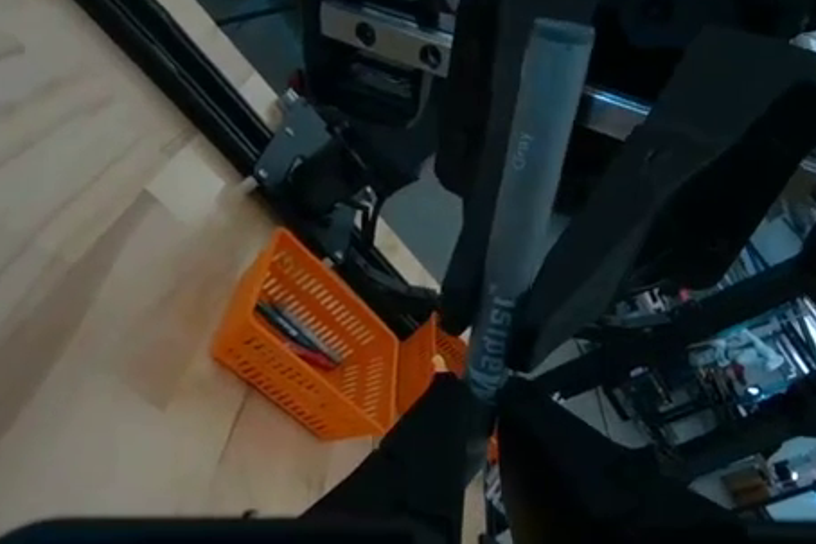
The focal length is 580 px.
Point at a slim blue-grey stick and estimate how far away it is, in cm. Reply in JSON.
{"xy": [556, 65], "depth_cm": 8.0}
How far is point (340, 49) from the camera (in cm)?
16.6
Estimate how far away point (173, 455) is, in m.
0.349
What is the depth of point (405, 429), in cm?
8.0
